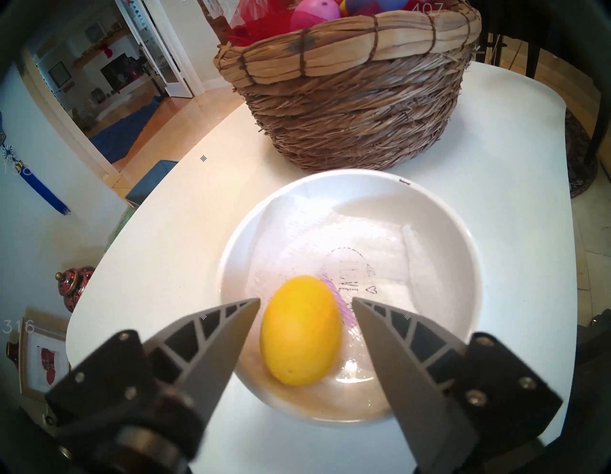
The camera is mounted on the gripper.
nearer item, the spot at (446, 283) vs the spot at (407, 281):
The spot at (446, 283).
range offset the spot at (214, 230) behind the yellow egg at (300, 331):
12.2 cm.
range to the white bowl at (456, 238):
11.4 cm.
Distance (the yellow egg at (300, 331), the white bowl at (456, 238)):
9.1 cm.
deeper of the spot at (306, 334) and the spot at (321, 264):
The spot at (321, 264).
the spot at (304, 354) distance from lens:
10.1 cm.
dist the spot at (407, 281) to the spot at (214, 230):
17.8 cm.
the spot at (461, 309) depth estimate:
10.2 cm.
